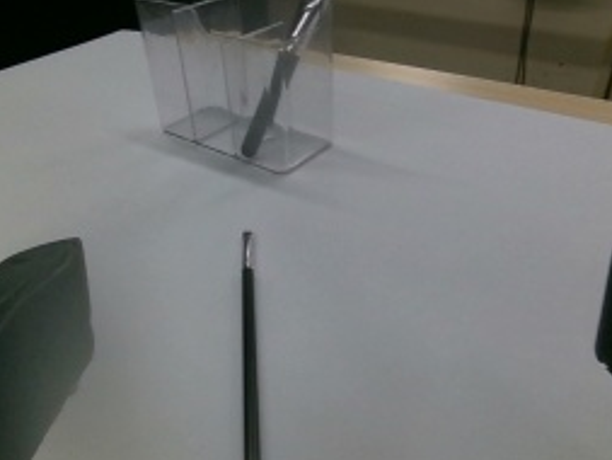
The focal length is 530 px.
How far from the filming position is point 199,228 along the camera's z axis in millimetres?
297

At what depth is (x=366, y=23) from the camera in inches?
62.53

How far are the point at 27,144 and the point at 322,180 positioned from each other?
236mm

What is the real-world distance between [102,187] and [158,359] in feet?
0.522

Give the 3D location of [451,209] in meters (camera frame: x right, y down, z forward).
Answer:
(0.082, -0.012, 0.301)

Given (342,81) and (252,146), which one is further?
(342,81)

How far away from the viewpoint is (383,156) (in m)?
0.355

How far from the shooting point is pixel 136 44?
1.966 feet

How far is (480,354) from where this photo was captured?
0.216 meters

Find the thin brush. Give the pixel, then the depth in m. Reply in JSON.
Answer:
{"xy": [250, 369], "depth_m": 0.209}

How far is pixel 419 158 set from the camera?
0.350 m

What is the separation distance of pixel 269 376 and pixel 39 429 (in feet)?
0.470

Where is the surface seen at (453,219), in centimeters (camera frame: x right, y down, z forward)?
(8.2, -0.6, 29.3)

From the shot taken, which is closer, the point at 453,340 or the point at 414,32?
the point at 453,340

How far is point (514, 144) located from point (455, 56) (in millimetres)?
1247

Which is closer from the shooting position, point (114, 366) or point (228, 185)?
point (114, 366)

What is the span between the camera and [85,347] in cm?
8.5

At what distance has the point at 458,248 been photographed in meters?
0.272
